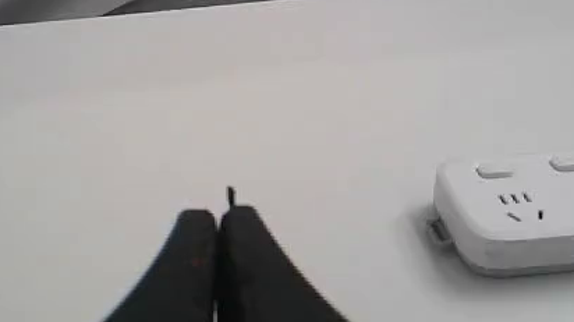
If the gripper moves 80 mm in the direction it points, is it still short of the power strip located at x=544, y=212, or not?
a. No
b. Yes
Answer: b. Yes
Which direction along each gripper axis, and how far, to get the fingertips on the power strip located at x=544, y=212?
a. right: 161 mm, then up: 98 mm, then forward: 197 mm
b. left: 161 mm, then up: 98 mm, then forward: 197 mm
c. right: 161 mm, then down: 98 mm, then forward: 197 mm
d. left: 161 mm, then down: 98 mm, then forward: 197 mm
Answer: c. right: 161 mm, then down: 98 mm, then forward: 197 mm
